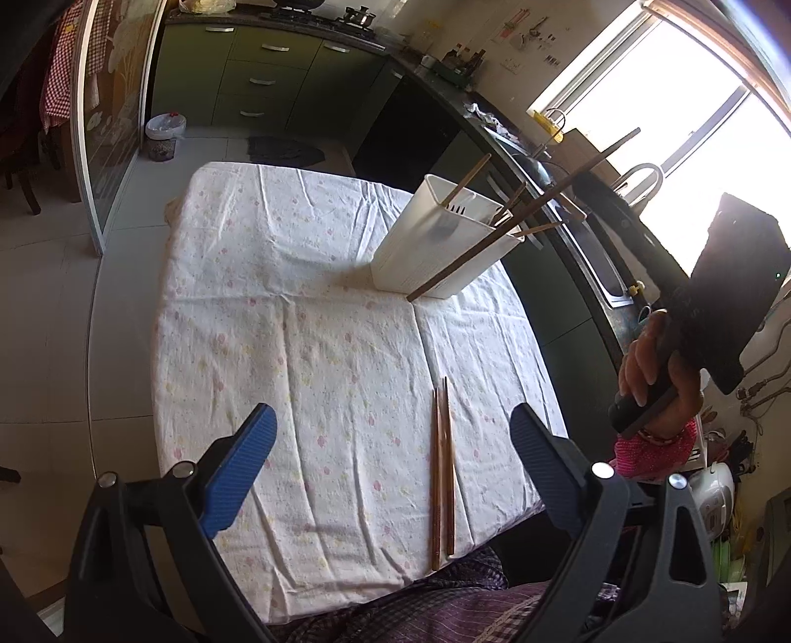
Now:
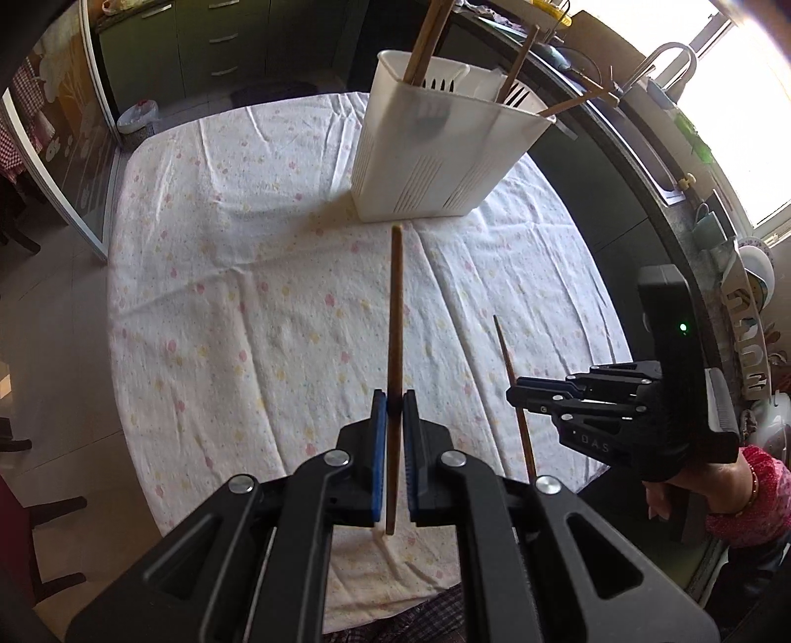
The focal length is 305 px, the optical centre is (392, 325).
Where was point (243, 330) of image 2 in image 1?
[283, 342]
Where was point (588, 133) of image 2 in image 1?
[552, 244]
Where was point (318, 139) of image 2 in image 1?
[349, 216]
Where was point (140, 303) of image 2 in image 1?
[196, 297]
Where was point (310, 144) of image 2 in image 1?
[343, 218]
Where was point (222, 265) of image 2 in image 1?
[272, 290]
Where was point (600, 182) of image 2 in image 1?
[555, 287]
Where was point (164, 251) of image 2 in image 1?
[223, 263]
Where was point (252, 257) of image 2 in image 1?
[296, 292]
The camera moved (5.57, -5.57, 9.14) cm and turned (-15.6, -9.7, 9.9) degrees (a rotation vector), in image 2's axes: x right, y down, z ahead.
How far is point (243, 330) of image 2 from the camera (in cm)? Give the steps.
Same point in image 1: (283, 342)
Lens distortion: too large to triangulate
Depth ≈ 22.5 cm
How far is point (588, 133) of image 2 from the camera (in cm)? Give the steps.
Same point in image 1: (552, 244)
Lens distortion: too large to triangulate
Depth ≈ 46.5 cm
